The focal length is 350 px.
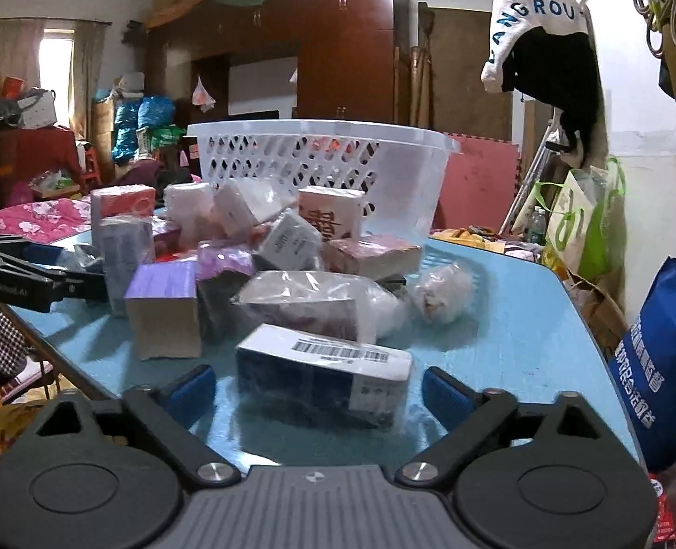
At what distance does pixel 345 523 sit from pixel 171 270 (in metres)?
0.177

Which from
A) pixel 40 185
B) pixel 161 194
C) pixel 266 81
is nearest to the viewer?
pixel 161 194

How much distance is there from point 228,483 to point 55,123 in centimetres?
357.4

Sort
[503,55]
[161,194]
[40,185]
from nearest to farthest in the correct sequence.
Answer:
[503,55] → [161,194] → [40,185]

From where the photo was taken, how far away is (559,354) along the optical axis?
20.7 cm

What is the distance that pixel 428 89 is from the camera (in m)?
2.506

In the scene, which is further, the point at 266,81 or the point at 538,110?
the point at 266,81

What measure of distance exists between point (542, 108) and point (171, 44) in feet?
11.562

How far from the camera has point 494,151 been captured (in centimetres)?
248.1

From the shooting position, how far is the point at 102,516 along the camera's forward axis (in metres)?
0.035

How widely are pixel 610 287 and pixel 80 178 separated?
12.430 ft

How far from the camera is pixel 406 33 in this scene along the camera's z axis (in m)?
2.328

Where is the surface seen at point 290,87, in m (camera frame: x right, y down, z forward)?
(-0.433, -1.771, 2.941)

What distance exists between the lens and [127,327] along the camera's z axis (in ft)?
0.636

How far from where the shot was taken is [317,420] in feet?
0.466

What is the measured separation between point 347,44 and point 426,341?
8.768 ft

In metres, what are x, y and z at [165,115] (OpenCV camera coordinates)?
(-1.633, -1.559, 2.807)

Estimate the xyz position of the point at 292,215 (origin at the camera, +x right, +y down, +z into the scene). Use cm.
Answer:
(-2.8, -3.6, 20.7)

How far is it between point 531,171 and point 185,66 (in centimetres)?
317.1

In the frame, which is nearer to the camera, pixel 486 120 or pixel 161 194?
pixel 161 194

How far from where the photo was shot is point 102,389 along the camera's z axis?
0.138 metres

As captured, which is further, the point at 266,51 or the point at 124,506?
the point at 266,51

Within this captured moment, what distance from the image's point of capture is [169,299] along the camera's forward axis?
6.08 inches
